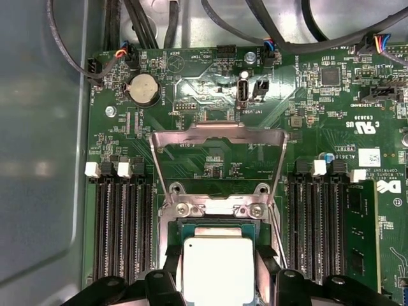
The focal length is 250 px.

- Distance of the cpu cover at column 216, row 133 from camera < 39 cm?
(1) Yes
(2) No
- (1)
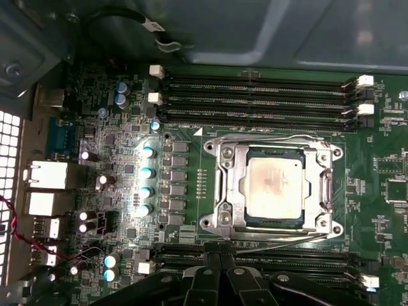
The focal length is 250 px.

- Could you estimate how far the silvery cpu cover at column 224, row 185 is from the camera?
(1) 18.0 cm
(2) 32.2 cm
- (1)
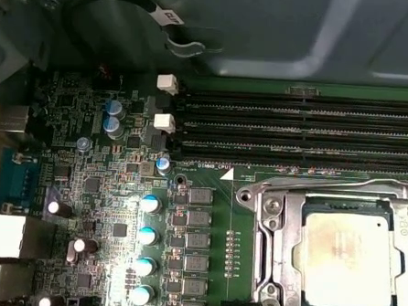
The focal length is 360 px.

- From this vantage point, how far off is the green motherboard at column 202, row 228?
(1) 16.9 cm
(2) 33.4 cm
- (1)
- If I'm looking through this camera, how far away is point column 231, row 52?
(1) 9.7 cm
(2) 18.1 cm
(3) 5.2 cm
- (2)
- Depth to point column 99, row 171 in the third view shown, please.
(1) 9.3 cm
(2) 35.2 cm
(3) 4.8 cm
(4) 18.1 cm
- (4)
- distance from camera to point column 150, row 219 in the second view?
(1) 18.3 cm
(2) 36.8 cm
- (1)
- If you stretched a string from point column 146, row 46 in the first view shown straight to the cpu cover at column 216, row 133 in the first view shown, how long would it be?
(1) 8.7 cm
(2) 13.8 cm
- (1)
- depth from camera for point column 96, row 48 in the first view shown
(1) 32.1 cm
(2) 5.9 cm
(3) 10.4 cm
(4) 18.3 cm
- (4)
